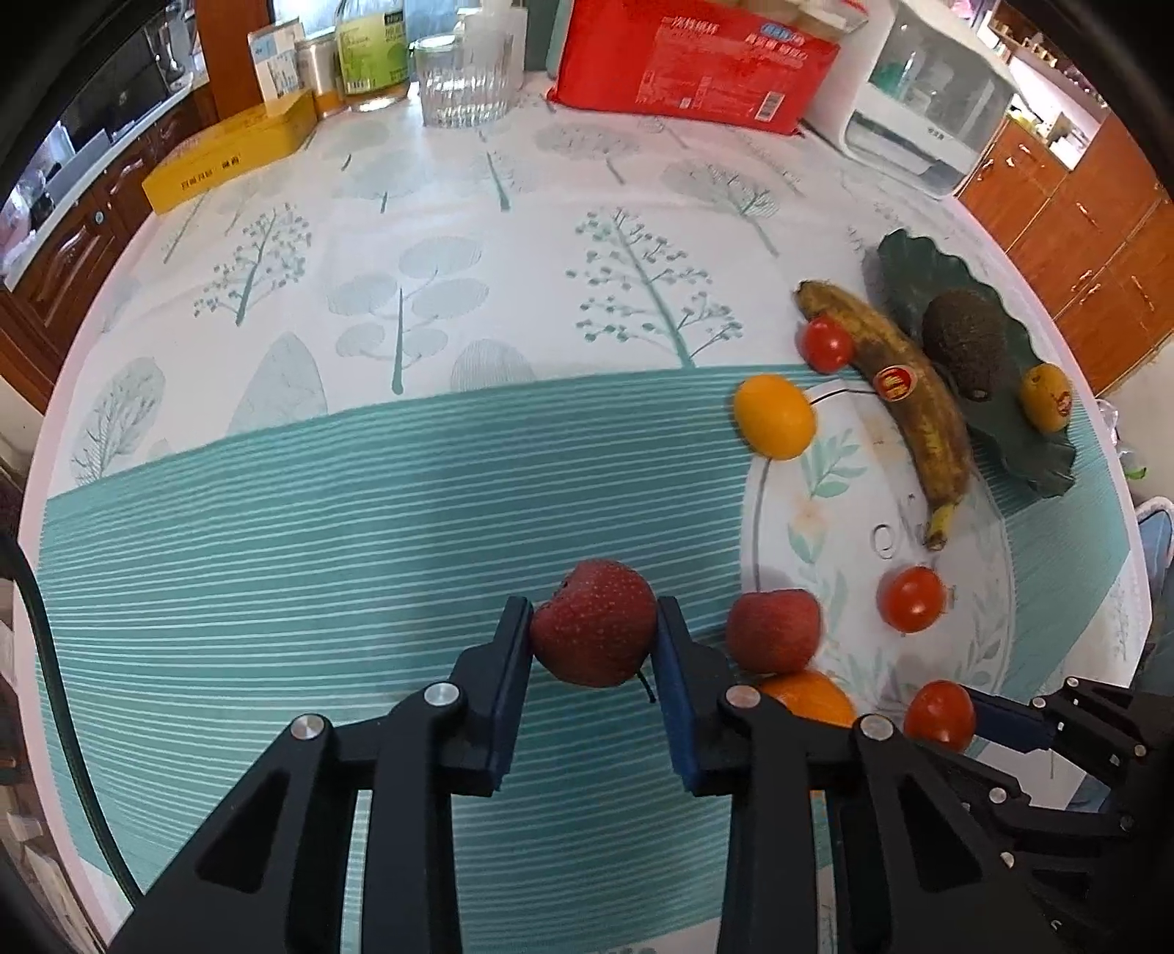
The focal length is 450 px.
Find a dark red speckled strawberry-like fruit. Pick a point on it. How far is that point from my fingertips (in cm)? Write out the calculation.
Where the fingertips would meet: at (583, 614), depth ≈ 13.1 cm
Dark red speckled strawberry-like fruit: at (593, 634), depth ≈ 10.0 cm
Ahead = object depth − fingertip depth = 10.0 − 13.1 = -3.1 cm
Right of the fingertips ≈ 0.2 cm
Down from the fingertips ≈ -0.3 cm
Straight-line distance = √(ahead² + right² + down²) = √((-3.1)² + 0.2² + (-0.3)²) = 3.1 cm
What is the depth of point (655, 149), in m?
0.282
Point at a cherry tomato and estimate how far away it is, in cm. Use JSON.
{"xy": [915, 594], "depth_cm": 14.5}
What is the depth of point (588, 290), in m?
0.206
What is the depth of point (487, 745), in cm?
7.0
